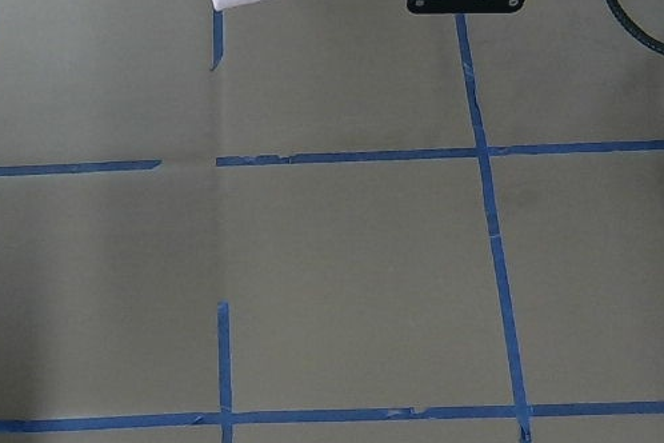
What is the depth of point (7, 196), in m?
0.881
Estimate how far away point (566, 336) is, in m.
0.799
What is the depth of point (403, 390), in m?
0.787
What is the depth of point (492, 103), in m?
0.897
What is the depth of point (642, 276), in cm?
81.5
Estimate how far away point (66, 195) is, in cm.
87.5
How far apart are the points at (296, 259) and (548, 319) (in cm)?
22.2
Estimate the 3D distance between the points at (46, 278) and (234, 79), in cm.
26.5
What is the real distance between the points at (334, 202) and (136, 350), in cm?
22.6
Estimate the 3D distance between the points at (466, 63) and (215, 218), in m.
0.292
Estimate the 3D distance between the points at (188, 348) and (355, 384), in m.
0.146
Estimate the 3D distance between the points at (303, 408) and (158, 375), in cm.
12.7
